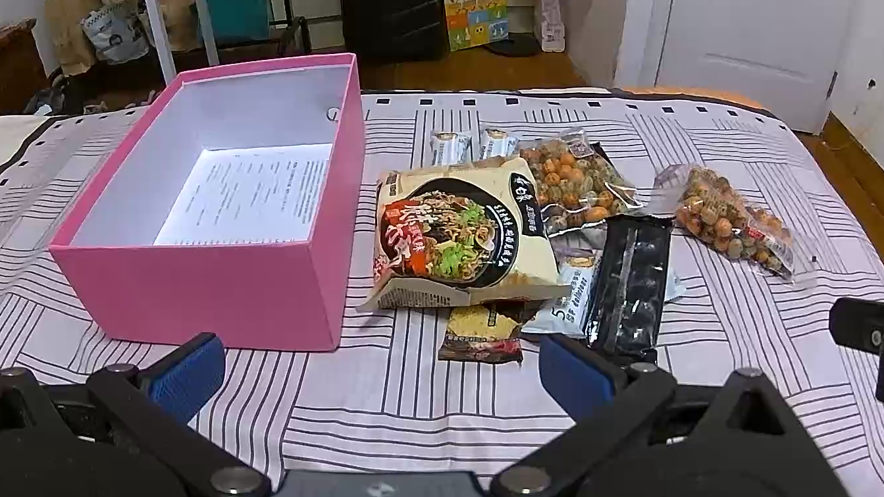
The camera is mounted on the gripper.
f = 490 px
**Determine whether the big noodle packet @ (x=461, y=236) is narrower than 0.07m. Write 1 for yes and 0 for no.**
0

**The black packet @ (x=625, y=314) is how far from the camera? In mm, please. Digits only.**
301

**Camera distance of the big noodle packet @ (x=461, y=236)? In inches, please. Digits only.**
13.4

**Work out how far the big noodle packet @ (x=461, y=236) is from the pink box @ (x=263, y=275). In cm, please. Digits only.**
13.9

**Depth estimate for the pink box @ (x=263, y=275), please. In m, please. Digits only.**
0.290

